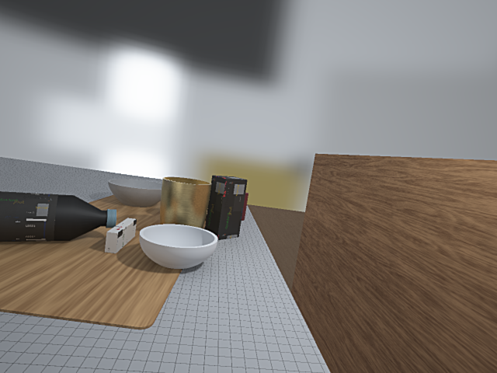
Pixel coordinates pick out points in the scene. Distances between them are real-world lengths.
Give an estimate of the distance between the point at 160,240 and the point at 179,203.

7.3 cm

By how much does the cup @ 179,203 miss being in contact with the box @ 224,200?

1.2 cm

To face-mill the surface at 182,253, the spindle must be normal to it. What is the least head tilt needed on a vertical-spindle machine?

81 deg

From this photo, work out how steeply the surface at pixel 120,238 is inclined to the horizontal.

90 deg

